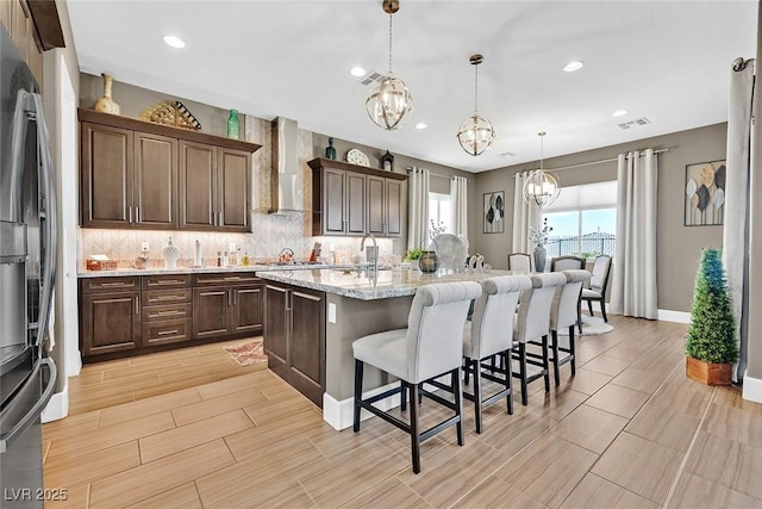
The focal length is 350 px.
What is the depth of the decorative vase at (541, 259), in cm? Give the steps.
Endpoints: (540, 243), (540, 272)
True span ≈ 39.9 cm
Span in pixels = 272 − 243 = 29 px
Depth = focal length × true span ÷ span in pixels = 350 × 39.9 ÷ 29 = 481.6 cm
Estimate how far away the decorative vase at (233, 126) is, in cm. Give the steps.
Endpoints: (234, 109), (233, 139)
True span ≈ 38.5 cm
Span in pixels = √((234 − 233)² + (139 − 109)²) = 30 px
Depth = focal length × true span ÷ span in pixels = 350 × 38.5 ÷ 30 = 449.2 cm
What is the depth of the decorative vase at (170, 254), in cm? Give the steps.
Endpoints: (170, 236), (170, 269)
True span ≈ 40.3 cm
Span in pixels = 269 − 236 = 33 px
Depth = focal length × true span ÷ span in pixels = 350 × 40.3 ÷ 33 = 427.4 cm
